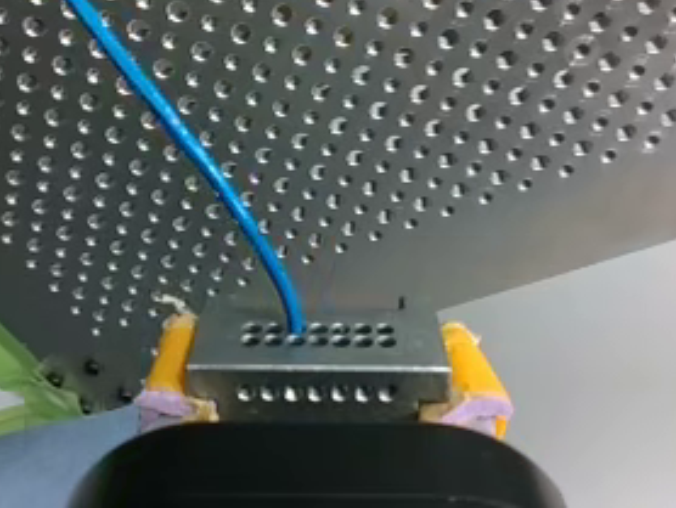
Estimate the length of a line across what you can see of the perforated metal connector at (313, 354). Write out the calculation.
Physical size ~ 4.0 cm
Edges: (190, 354), (446, 354)
Apparent size = 446 - 190 = 256 px
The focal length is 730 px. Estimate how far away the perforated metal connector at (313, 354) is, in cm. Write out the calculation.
Distance = focal length * physical size / apparent size = 730 * 4.0 / 256 = 11.4 cm
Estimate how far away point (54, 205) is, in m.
0.381
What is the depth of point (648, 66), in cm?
32.5
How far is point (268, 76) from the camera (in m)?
0.333
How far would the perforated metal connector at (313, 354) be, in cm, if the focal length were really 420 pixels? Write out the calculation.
Distance = focal length * physical size / apparent size = 420 * 4.0 / 256 = 6.6 cm
